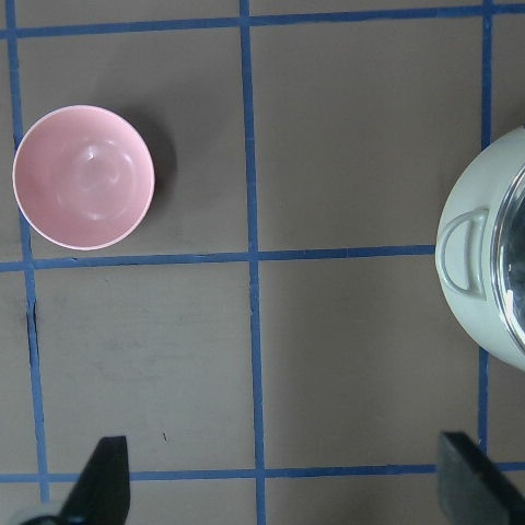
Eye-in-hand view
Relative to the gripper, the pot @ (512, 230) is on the right.
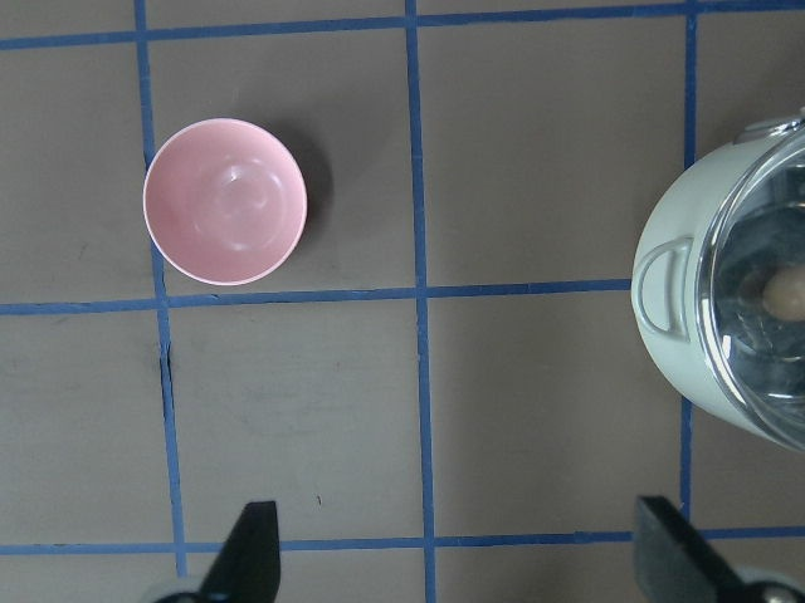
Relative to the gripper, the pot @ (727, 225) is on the right.
